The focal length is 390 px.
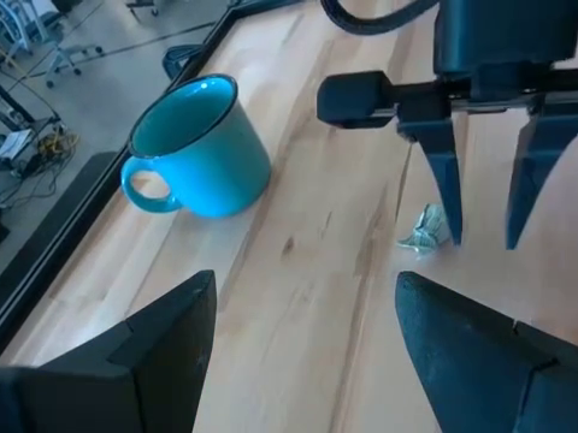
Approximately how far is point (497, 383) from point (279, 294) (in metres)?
0.240

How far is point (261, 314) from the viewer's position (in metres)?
0.295

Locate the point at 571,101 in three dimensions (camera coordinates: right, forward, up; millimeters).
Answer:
(135, 192, 55)

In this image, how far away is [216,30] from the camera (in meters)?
0.663

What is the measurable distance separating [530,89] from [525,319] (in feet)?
0.418

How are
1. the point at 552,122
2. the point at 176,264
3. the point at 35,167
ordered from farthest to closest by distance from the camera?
1. the point at 35,167
2. the point at 176,264
3. the point at 552,122

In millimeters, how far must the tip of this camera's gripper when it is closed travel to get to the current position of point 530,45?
140

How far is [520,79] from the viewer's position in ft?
0.647

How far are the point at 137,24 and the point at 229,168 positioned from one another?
4280 millimetres

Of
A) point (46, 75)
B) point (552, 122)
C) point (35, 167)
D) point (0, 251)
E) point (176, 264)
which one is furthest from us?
point (46, 75)

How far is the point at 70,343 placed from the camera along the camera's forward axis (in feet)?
1.153

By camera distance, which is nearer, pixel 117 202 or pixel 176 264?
pixel 176 264

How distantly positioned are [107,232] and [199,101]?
188 mm

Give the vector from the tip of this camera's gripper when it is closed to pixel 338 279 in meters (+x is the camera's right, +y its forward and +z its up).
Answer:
(0.031, 0.180, -0.027)

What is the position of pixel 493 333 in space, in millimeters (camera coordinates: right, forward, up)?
(36, 71, -21)

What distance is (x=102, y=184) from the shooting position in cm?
48.3

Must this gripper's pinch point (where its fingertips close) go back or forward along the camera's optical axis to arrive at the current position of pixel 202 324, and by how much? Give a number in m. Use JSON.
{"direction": "back", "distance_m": 0.021}

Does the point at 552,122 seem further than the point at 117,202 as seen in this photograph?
No

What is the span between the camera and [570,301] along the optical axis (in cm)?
22.6

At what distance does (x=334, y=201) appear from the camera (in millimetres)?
340

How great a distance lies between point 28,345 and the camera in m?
0.370

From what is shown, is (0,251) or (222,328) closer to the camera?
(222,328)

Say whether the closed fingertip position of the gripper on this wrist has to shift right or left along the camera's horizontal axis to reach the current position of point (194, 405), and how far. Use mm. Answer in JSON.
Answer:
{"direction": "left", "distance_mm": 27}

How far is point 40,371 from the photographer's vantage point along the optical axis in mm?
37

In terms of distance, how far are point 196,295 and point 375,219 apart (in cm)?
24.2

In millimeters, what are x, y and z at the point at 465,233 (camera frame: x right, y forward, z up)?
(122, 276, -12)

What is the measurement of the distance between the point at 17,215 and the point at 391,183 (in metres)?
2.775
